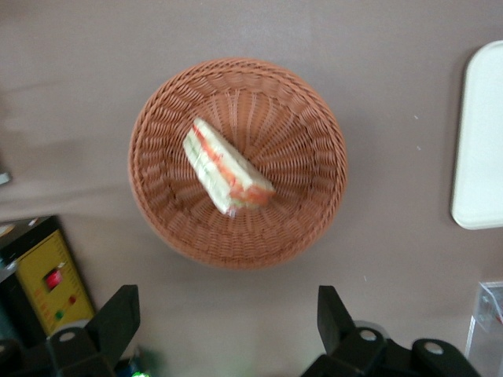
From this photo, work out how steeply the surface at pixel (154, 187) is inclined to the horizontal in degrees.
58
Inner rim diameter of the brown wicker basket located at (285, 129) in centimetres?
27.4
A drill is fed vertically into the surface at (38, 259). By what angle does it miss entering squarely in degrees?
88
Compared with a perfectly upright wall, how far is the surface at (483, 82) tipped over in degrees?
90
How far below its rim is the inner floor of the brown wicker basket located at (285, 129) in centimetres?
4.5
